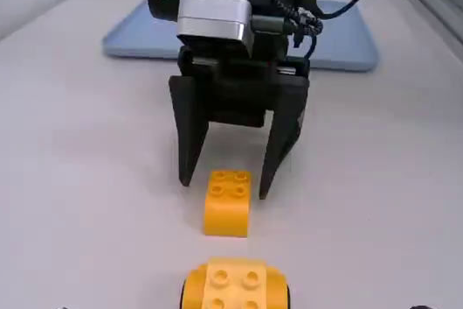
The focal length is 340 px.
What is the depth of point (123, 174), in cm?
29.3
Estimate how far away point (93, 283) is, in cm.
21.8
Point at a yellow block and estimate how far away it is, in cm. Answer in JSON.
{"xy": [228, 195], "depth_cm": 24.5}
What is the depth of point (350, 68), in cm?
44.2
